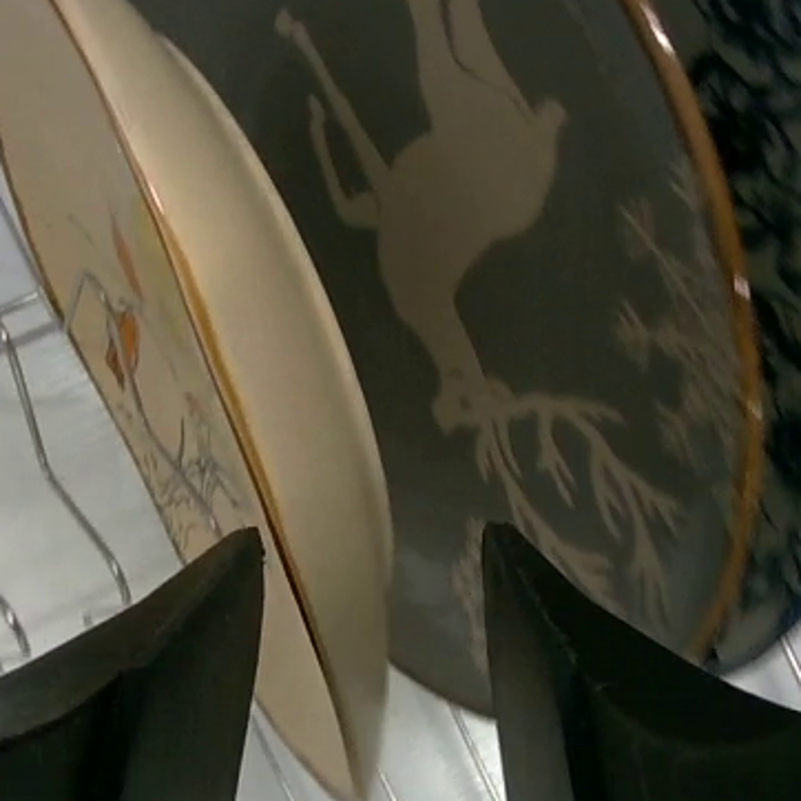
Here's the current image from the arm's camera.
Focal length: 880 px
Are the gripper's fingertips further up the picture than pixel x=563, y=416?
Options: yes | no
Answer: no
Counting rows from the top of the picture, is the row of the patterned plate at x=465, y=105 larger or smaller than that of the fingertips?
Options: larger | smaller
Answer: smaller
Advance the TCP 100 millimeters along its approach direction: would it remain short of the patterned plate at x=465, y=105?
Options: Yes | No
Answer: No
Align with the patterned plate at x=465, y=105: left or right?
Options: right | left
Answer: right
